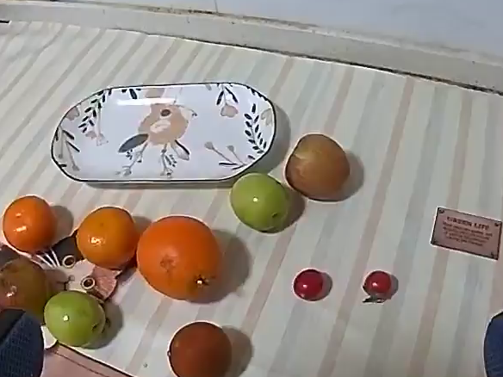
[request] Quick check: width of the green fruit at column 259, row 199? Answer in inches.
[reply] 2.3
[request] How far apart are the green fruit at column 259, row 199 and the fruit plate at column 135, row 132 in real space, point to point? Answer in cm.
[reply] 21.4
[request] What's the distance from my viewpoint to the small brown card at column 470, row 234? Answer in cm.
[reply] 52.6
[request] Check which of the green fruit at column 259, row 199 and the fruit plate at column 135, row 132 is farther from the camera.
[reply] fruit plate
